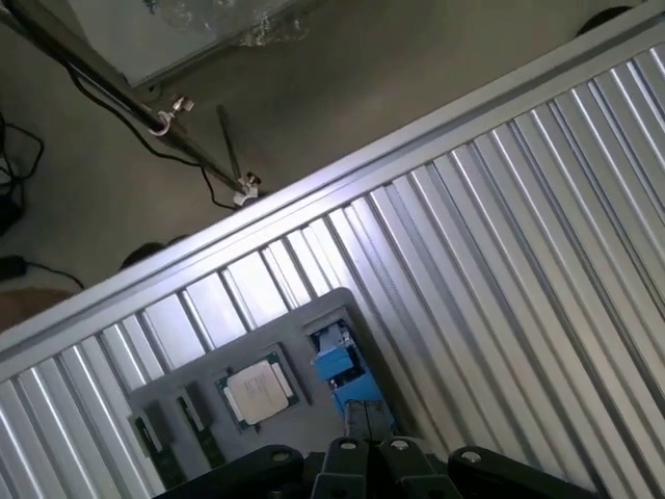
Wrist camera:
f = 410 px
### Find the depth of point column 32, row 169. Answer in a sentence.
Point column 32, row 169 lies at roughly 47.3 inches from the camera.

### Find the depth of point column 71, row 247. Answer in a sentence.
Point column 71, row 247 lies at roughly 46.6 inches from the camera.

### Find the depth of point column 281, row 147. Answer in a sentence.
Point column 281, row 147 lies at roughly 47.0 inches from the camera.

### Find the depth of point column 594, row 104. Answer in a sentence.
Point column 594, row 104 lies at roughly 13.9 inches from the camera.

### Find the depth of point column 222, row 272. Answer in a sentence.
Point column 222, row 272 lies at roughly 13.7 inches from the camera.

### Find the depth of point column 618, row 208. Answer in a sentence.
Point column 618, row 208 lies at roughly 13.7 inches from the camera.

